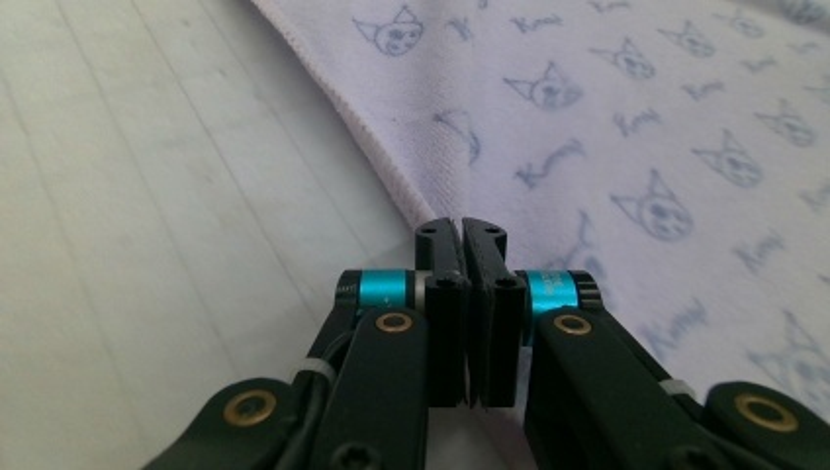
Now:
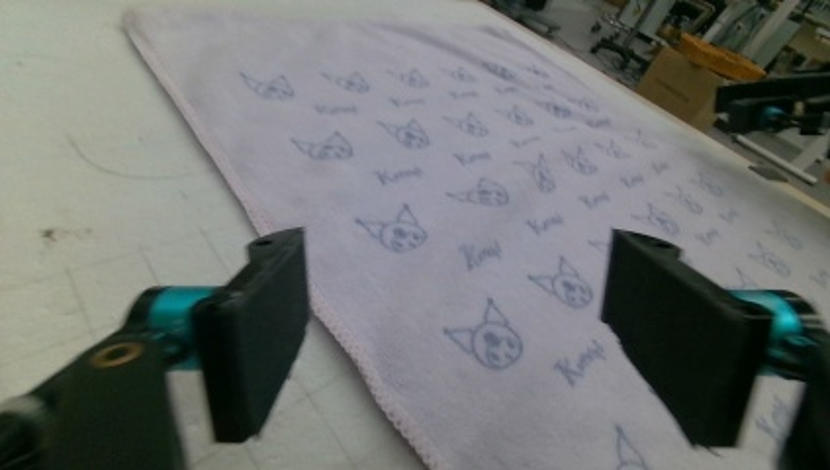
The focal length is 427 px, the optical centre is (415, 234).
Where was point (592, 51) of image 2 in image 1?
out of view
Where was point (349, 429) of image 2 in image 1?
[310, 145]
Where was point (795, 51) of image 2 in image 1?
out of view
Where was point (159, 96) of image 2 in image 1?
out of view
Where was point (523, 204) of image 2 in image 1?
out of view
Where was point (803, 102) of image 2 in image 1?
out of view
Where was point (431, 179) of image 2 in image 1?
out of view
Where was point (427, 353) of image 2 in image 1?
[399, 101]
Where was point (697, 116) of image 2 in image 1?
out of view
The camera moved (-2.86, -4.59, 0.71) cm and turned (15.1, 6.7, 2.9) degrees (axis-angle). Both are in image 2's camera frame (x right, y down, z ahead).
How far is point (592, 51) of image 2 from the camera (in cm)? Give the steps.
In image 1: out of view, so can't triangulate
Estimated depth ≈ 317.2 cm
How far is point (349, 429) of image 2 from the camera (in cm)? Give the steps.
In image 1: (310, 145)
Lens distortion: small
With the camera's turn undone = (310, 145) rotated by (-15.1, -6.7, -2.9) degrees = (256, 265)
Parallax in y = 265 - 429 = -164 px
Pixels from centre = 265 - 234 = 31 px
Depth = (focal length · move down - pixels from centre · move ahead) / parallax = (427 · (-4.59) - 31 · 0.71) / (-164) = (-1959.93 - 22.01) / (-164) = -1981.94 / (-164) = 12.1 cm
